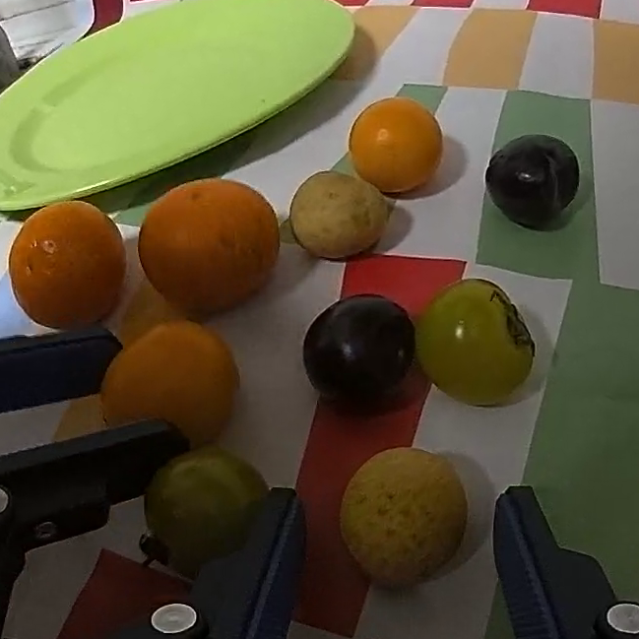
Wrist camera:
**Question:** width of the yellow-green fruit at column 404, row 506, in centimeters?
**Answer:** Somewhere near 2.6 centimeters.

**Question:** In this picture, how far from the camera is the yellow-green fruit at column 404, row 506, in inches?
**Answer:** 4.3 inches from the camera.

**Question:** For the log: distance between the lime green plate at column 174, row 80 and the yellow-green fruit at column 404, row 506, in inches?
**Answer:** 10.5 inches

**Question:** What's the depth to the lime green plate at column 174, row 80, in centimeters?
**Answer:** About 28.1 centimeters from the camera.

